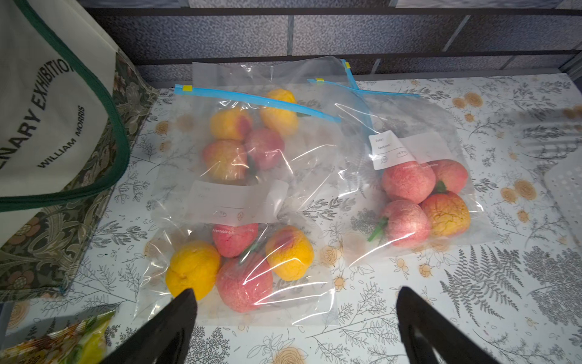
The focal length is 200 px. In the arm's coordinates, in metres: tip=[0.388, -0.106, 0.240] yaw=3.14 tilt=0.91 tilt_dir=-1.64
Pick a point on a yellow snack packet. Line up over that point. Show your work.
Yellow snack packet: at (62, 340)
Spot straight below the gripper: (282, 287)
Gap right in the picture ≈ -0.262 m
Gap up in the picture ≈ -0.052 m
Picture right, in the arm's axes = (cos(yaw), sin(yaw)) = (cos(3.14), sin(3.14)) = (-1.000, 0.002)
Picture up, in the arm's axes = (-sin(yaw), cos(yaw)) = (-0.002, -1.000)
Move = gap right × picture right + gap up × picture up = -0.262 × (-1.000, 0.002) + (-0.052) × (-0.002, -1.000) = (0.262, 0.051) m
Goal = tip + move = (0.388, -0.106) + (0.262, 0.051) = (0.650, -0.055) m
Length of the move = √(0.262² + 0.051²) = 0.267 m
Lined up already (within 0.02 m)? 0.267 ≥ 0.02, so no
